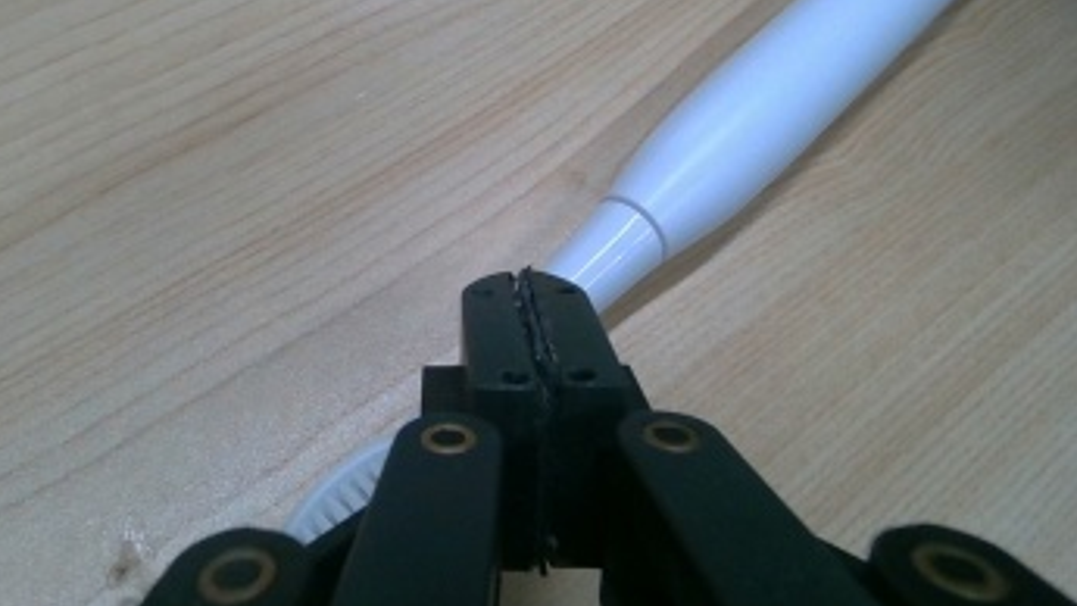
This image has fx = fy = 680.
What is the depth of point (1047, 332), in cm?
13.9
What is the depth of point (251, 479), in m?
0.117
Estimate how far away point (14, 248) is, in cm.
13.1
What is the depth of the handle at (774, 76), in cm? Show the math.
Real span ≈ 2.4 cm
Edge pixels: (745, 47), (826, 129)
Span in the image = √((826 - 745)² + (129 - 47)²) = 115 px
Distance = focal length · real span / span in the image = 680 · 2.4 / 115 = 14.2 cm
